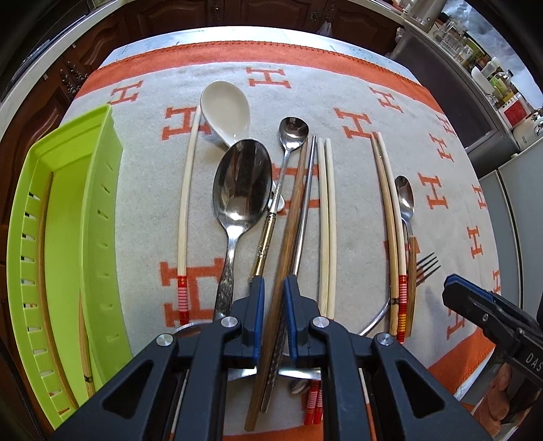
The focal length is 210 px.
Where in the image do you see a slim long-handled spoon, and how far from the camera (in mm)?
(292, 132), 167 mm

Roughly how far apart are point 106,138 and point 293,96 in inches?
7.27

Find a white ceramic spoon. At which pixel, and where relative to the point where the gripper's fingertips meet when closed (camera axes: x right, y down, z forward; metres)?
[225,108], offset (-0.038, -0.137, 0.021)

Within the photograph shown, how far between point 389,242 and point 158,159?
207mm

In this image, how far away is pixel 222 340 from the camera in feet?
0.231

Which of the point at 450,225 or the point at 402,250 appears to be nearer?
the point at 402,250

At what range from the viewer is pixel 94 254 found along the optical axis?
0.309 ft

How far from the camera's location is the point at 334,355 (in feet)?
0.201

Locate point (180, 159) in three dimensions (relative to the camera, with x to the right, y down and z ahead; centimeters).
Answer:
(-7.3, -5.8, 15.2)

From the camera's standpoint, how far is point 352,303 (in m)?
0.143

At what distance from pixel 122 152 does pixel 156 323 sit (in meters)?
0.149

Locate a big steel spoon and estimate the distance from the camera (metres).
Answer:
[241,183], 0.133 metres

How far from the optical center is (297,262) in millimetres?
142

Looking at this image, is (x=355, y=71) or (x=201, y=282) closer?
(x=201, y=282)

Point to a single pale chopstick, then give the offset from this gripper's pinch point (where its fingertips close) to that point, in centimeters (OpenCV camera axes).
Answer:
[186,190], offset (-6.2, -6.4, 1.3)

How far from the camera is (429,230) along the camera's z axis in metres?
0.175

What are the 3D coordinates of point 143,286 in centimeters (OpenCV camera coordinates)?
(-8.9, 4.0, 12.3)

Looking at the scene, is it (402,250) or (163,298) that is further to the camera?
(402,250)

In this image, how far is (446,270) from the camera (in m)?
0.167

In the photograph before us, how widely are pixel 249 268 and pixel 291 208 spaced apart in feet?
0.174

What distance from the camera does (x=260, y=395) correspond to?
108mm

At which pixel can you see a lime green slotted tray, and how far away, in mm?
[101, 204], 110 mm
